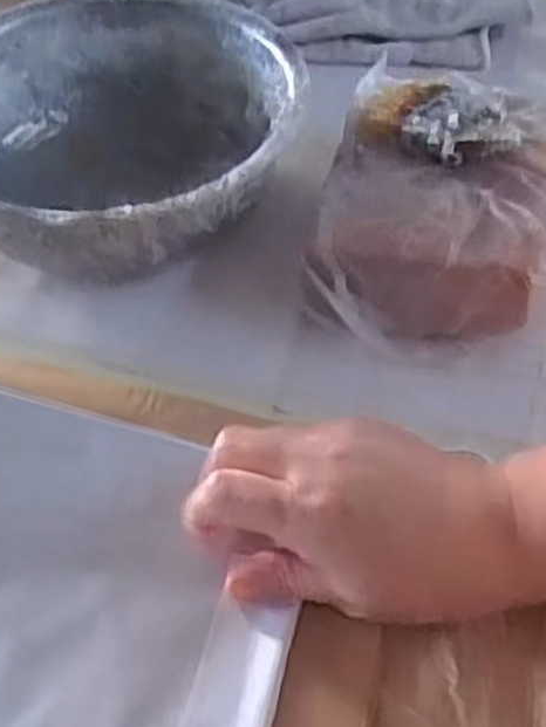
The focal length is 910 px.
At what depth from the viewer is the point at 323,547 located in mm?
338

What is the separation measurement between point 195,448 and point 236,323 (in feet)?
0.287

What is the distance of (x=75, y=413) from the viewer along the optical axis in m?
0.422

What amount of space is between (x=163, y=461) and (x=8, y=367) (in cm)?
10.8

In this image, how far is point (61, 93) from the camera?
58.3 centimetres

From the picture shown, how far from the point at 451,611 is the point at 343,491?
0.060 meters

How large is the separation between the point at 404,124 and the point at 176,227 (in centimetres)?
13.0

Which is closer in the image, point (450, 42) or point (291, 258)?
point (291, 258)

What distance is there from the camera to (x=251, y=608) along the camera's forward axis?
1.204 ft

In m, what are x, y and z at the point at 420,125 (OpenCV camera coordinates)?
(0.074, -0.121, 0.471)

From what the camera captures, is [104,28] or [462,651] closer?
[462,651]

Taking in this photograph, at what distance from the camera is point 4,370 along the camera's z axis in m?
0.455

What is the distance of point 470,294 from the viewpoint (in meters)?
0.436

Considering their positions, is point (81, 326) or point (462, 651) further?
point (81, 326)

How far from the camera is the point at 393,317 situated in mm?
455

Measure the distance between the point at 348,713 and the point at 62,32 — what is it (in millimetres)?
441

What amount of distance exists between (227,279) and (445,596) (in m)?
0.219

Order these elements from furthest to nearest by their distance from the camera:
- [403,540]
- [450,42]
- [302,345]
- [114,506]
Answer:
[450,42], [302,345], [114,506], [403,540]

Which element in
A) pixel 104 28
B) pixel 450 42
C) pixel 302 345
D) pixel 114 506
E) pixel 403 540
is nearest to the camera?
pixel 403 540

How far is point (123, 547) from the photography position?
0.381 meters

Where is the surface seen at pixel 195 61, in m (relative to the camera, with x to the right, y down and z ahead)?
(-0.050, -0.194, 0.581)

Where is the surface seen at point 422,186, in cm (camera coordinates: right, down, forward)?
(7.3, -8.8, 45.9)

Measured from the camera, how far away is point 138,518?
38.9 centimetres
